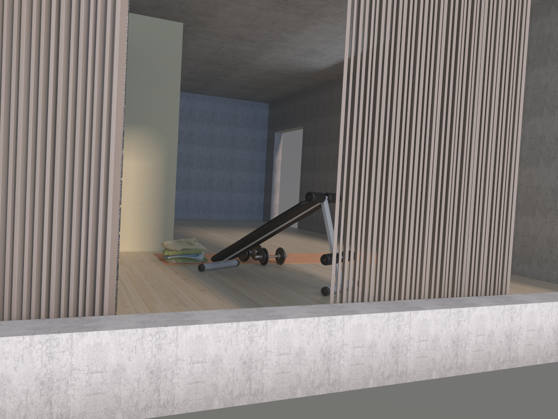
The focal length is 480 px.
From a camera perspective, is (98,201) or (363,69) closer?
(98,201)

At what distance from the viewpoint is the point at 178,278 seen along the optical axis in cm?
385

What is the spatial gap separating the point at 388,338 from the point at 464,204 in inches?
33.0

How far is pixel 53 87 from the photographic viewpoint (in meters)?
1.65

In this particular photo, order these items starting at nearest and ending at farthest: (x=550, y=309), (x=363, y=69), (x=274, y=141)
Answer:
(x=363, y=69)
(x=550, y=309)
(x=274, y=141)

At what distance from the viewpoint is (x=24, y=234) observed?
167cm

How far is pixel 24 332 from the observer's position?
1.50 metres

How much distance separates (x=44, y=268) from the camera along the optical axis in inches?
65.8

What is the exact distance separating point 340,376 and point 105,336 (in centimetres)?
93

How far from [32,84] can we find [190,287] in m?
2.16

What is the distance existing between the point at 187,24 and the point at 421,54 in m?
4.54

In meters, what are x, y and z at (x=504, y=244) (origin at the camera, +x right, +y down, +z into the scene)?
(1.20, 0.19, 2.58)

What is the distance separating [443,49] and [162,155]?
11.9 feet

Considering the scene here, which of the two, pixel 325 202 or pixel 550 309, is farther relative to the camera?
pixel 325 202

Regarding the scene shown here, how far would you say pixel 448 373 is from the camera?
7.13ft

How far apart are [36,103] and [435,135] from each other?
5.66ft

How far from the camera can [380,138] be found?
2.20 metres

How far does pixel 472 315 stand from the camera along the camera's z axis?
2212 millimetres

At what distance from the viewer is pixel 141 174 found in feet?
17.1

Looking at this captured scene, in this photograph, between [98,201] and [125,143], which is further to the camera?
[125,143]

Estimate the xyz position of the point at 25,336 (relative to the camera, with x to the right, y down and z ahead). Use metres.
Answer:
(-0.77, 0.39, 1.47)

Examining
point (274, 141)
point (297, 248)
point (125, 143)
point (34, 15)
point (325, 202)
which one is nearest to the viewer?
point (34, 15)

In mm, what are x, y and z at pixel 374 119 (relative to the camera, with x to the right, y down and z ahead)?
(435, -410, 2212)
